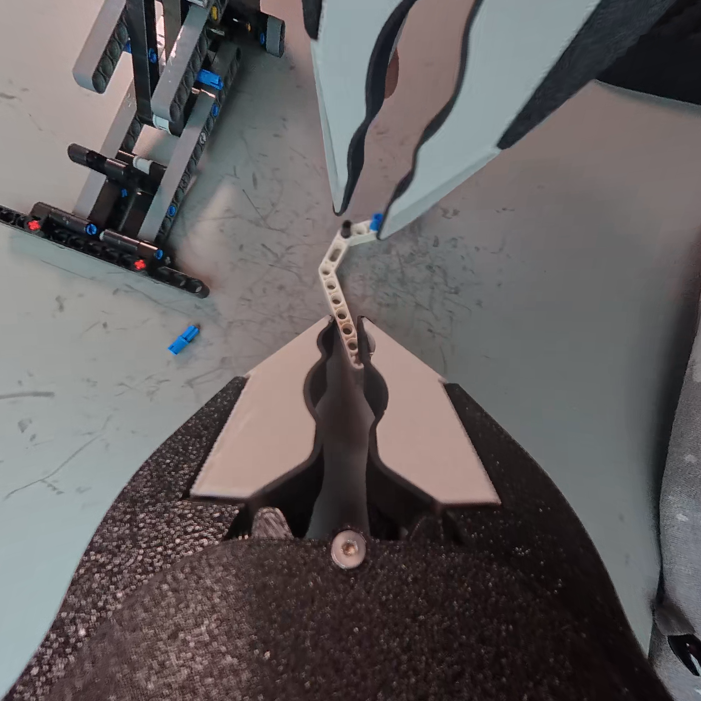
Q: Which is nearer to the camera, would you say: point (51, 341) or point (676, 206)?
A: That would be point (51, 341).
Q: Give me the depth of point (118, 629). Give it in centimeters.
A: That's 4.2 cm.
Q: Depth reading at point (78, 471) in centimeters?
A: Its depth is about 12.9 cm.
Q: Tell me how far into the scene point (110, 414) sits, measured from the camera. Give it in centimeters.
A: Roughly 13.5 cm.
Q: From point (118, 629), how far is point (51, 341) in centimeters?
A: Just about 14.9 cm.
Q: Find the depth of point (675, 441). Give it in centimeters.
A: It's roughly 14.3 cm from the lens.
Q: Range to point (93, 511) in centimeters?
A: Estimated at 12.7 cm.
